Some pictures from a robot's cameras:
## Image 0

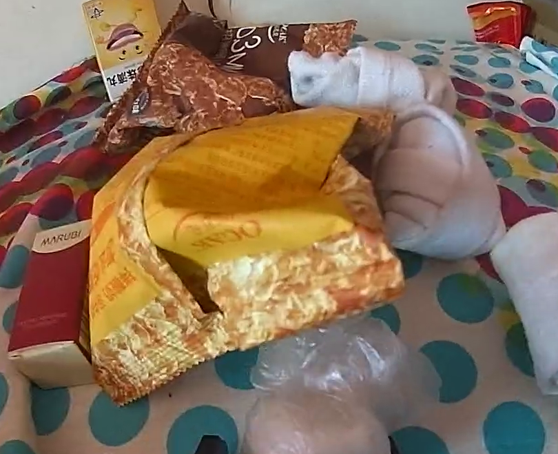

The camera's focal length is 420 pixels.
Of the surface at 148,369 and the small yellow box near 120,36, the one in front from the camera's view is the surface at 148,369.
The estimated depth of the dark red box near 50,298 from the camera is 11.4 cm.
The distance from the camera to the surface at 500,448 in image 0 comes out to 9.5 cm.
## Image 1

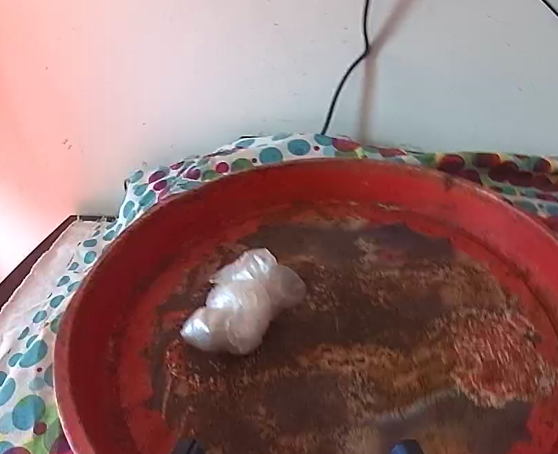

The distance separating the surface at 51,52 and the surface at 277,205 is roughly 47.8 cm.
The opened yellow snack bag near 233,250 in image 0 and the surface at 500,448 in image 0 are 9.2 cm apart.
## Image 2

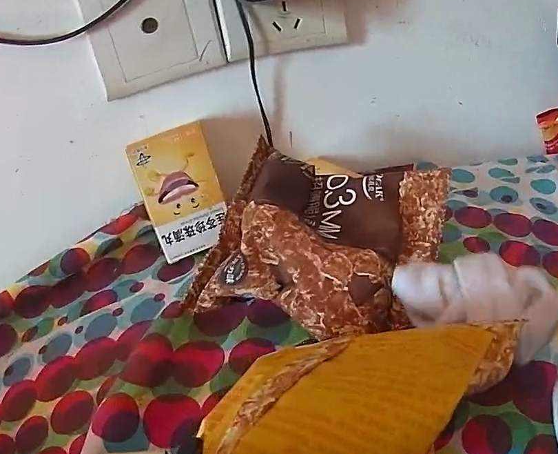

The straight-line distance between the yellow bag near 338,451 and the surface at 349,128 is 27.1 cm.
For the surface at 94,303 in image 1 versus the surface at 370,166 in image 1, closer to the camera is the surface at 94,303 in image 1.
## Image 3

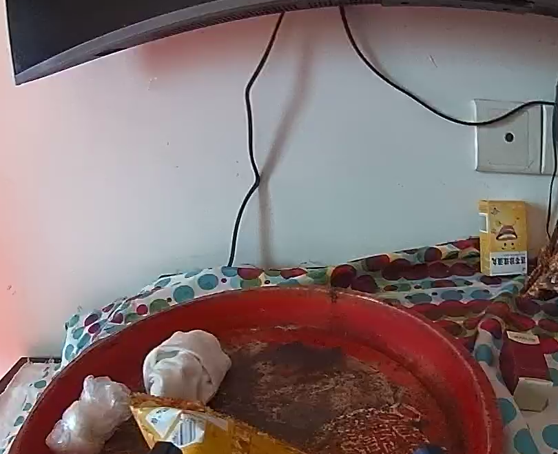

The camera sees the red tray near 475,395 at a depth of 22.4 cm.
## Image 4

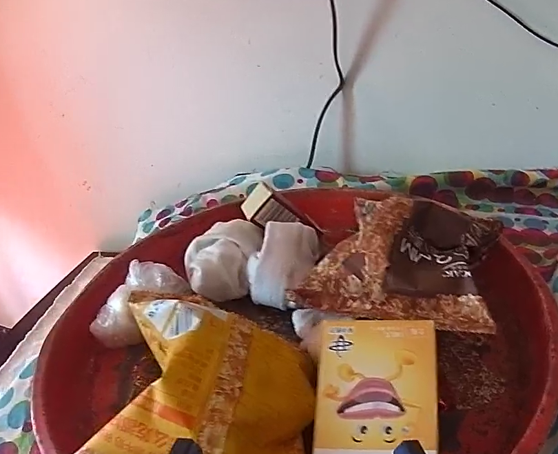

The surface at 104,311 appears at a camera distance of 26.4 cm.
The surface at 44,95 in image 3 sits 51.8 cm from the camera.
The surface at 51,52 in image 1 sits 55.3 cm from the camera.
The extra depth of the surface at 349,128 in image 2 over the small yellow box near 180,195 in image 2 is 4.9 cm.
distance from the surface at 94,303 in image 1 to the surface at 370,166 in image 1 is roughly 23.9 cm
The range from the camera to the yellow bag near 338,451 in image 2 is 8.1 cm.
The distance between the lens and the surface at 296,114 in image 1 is 49.9 cm.
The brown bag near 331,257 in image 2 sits 18.1 cm from the camera.
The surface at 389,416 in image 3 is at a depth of 25.9 cm.
